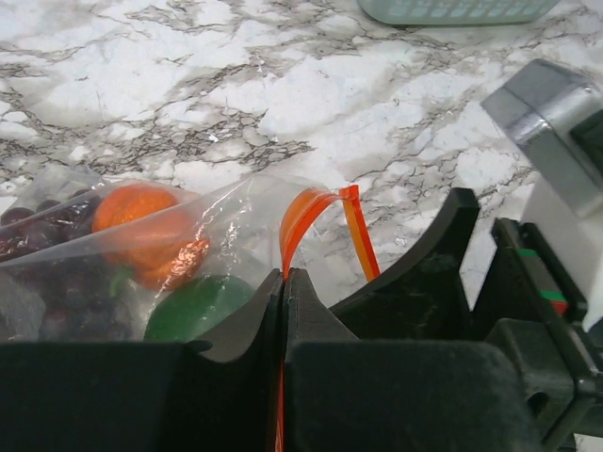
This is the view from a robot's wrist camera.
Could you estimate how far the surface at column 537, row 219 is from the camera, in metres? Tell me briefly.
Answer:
0.148 m from the camera.
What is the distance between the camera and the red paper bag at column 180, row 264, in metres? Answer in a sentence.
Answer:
I can't see the red paper bag here.
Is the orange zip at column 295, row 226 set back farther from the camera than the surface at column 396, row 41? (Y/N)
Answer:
N
